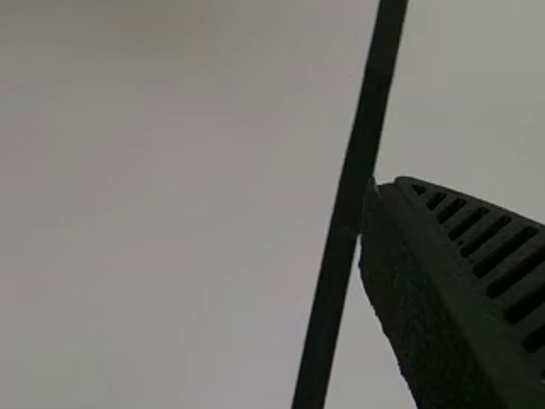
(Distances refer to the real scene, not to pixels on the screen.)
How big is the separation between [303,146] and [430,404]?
327mm

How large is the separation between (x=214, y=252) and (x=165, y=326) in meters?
0.051

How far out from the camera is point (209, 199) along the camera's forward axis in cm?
39.7

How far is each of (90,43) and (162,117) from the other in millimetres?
67

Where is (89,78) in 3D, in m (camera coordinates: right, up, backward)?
(-0.113, 0.078, -0.399)

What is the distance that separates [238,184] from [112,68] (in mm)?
106

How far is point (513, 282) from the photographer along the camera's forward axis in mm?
92

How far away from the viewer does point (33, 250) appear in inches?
14.73

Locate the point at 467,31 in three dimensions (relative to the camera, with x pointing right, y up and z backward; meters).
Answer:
(0.126, 0.114, -0.447)

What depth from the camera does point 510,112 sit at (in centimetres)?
44.0

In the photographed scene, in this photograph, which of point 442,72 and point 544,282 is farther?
point 442,72

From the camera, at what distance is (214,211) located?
39.6 cm

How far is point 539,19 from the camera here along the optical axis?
1.502ft

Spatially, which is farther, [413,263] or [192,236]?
[192,236]

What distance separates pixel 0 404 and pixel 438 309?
33.0 centimetres

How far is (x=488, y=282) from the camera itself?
0.090m

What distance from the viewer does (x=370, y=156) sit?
41.9 centimetres

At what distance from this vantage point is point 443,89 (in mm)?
436

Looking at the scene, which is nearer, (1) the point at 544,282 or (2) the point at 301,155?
(1) the point at 544,282

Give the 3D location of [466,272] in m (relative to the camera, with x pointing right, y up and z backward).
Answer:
(0.025, -0.009, -0.093)

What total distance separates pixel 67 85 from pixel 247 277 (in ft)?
0.524
